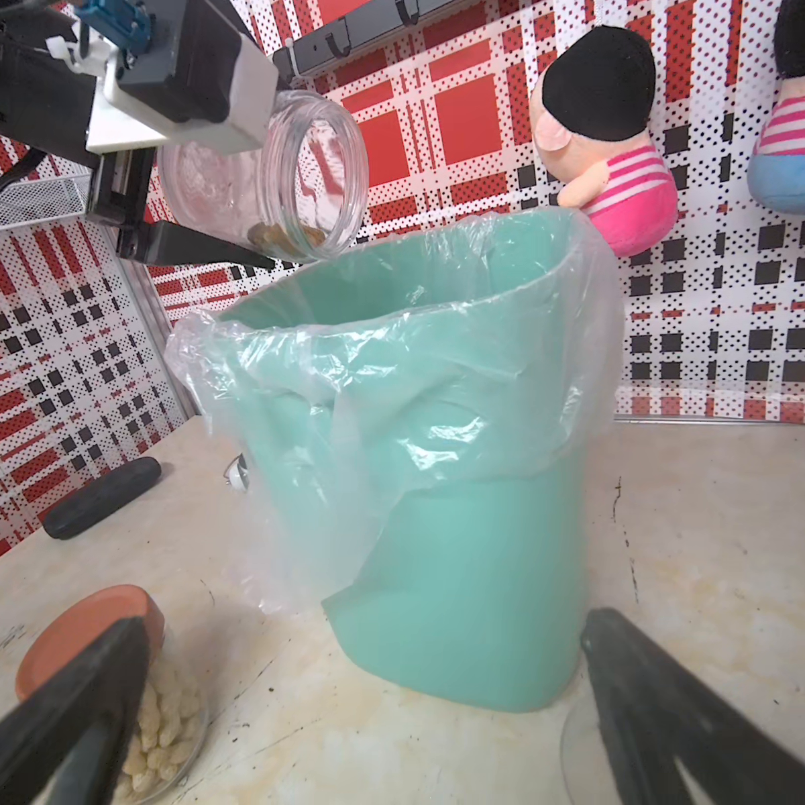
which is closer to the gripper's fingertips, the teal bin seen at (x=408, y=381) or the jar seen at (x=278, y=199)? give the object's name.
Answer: the teal bin
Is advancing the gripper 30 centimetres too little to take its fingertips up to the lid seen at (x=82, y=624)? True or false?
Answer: false
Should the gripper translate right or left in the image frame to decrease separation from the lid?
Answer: left
